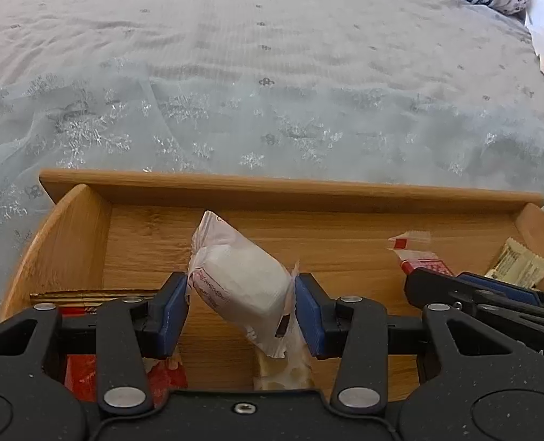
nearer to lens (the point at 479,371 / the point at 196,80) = The point at 479,371
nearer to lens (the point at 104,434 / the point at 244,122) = The point at 104,434
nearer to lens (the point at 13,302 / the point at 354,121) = The point at 13,302
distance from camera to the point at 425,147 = 32.6 cm
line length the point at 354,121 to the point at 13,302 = 29.1 cm
